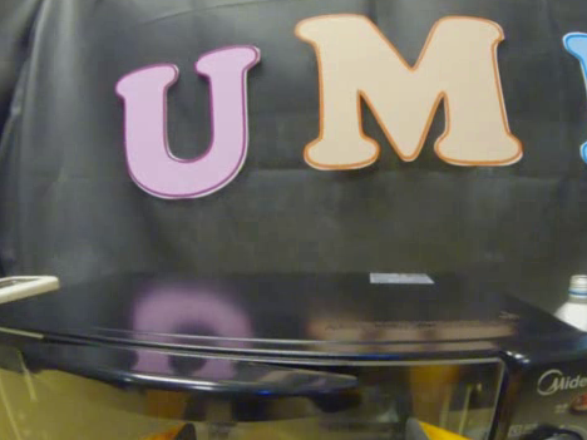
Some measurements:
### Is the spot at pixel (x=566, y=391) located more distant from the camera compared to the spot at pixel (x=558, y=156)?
No.

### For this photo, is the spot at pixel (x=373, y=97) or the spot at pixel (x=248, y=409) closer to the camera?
The spot at pixel (x=248, y=409).

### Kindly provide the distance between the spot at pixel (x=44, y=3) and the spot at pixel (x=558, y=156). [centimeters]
125.8 cm.

